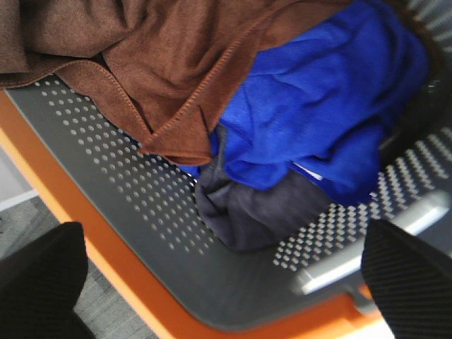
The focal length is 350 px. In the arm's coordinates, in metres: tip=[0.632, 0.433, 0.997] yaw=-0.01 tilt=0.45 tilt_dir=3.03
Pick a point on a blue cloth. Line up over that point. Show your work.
Blue cloth: at (318, 106)
Going straight down, the gripper lands at: (318, 131)
Gap right in the picture ~ -0.003 m
Gap up in the picture ~ 0.020 m
Picture right, in the arm's axes = (cos(yaw), sin(yaw)) = (cos(-0.01), sin(-0.01)) = (1.000, -0.010)
Picture up, in the arm's axes = (-sin(yaw), cos(yaw)) = (0.010, 1.000)
Move = gap right * picture right + gap up * picture up = -0.003 * (1.000, -0.010) + 0.020 * (0.010, 1.000) = (-0.003, 0.020) m
Target = tip + move = (0.632, 0.433) + (-0.003, 0.020) = (0.629, 0.453) m
Length of the move = sqrt((-0.003)**2 + 0.020**2) = 0.02022 m
Lined up before the move (within 0.02 m)? 0.02022 >= 0.02, so no
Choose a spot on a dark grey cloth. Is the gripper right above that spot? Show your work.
Dark grey cloth: at (254, 212)
Going straight down, the gripper lands at: (318, 131)
Gap right in the picture ~ -0.049 m
Gap up in the picture ~ -0.082 m
Picture right, in the arm's axes = (cos(yaw), sin(yaw)) = (cos(-0.01), sin(-0.01)) = (1.000, -0.010)
Picture up, in the arm's axes = (-sin(yaw), cos(yaw)) = (0.010, 1.000)
Move = gap right * picture right + gap up * picture up = -0.049 * (1.000, -0.010) + (-0.082) * (0.010, 1.000) = (-0.050, -0.082) m
Target = tip + move = (0.632, 0.433) + (-0.050, -0.082) = (0.582, 0.351) m
Length of the move = sqrt((-0.050)**2 + (-0.082)**2) = 0.096 m
Lined up (within 0.02 m)? 0.096 >= 0.02, so no
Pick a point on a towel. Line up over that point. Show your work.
Towel: at (163, 57)
Going straight down, the gripper lands at: (318, 131)
Gap right in the picture ~ -0.135 m
Gap up in the picture ~ 0.052 m
Picture right, in the arm's axes = (cos(yaw), sin(yaw)) = (cos(-0.01), sin(-0.01)) = (1.000, -0.010)
Picture up, in the arm's axes = (-sin(yaw), cos(yaw)) = (0.010, 1.000)
Move = gap right * picture right + gap up * picture up = -0.135 * (1.000, -0.010) + 0.052 * (0.010, 1.000) = (-0.134, 0.053) m
Target = tip + move = (0.632, 0.433) + (-0.134, 0.053) = (0.498, 0.486) m
Length of the move = sqrt((-0.134)**2 + 0.053**2) = 0.144 m
Lined up before the move (within 0.02 m)? 0.144 >= 0.02, so no
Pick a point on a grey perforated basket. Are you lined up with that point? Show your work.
Grey perforated basket: at (128, 183)
Going straight down, the gripper lands at: (318, 131)
Gap right in the picture ~ -0.144 m
Gap up in the picture ~ -0.050 m
Picture right, in the arm's axes = (cos(yaw), sin(yaw)) = (cos(-0.01), sin(-0.01)) = (1.000, -0.010)
Picture up, in the arm's axes = (-sin(yaw), cos(yaw)) = (0.010, 1.000)
Move = gap right * picture right + gap up * picture up = -0.144 * (1.000, -0.010) + (-0.050) * (0.010, 1.000) = (-0.144, -0.049) m
Target = tip + move = (0.632, 0.433) + (-0.144, -0.049) = (0.488, 0.384) m
Length of the move = sqrt((-0.144)**2 + (-0.049)**2) = 0.152 m
Lined up (within 0.02 m)? 0.152 >= 0.02, so no
